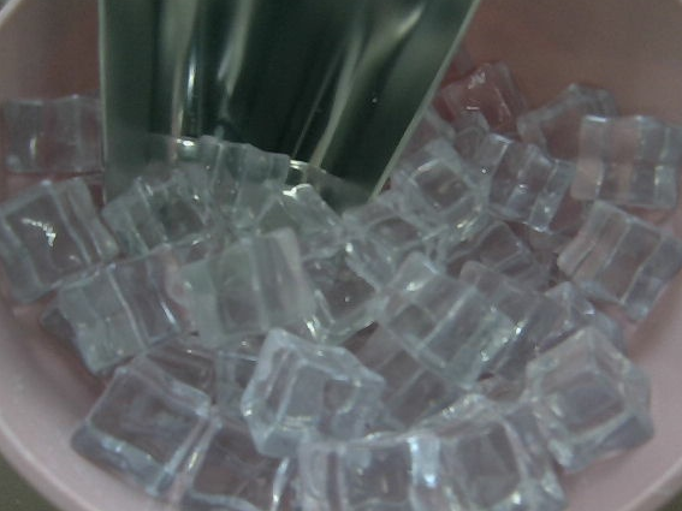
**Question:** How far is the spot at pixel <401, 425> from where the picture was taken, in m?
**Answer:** ~0.131 m.

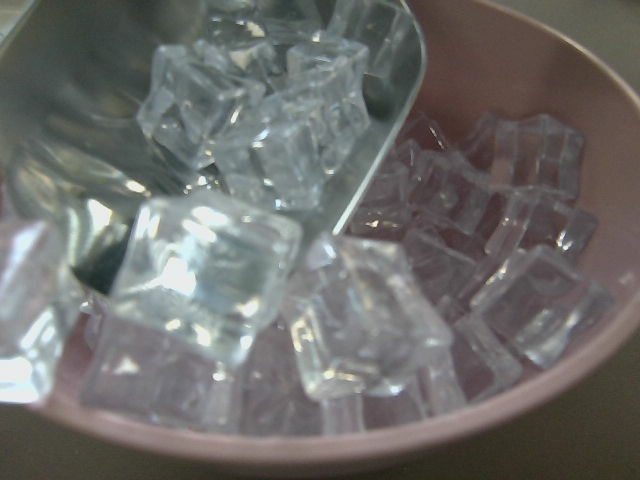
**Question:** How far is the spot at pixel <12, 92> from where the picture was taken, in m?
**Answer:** ~0.148 m.

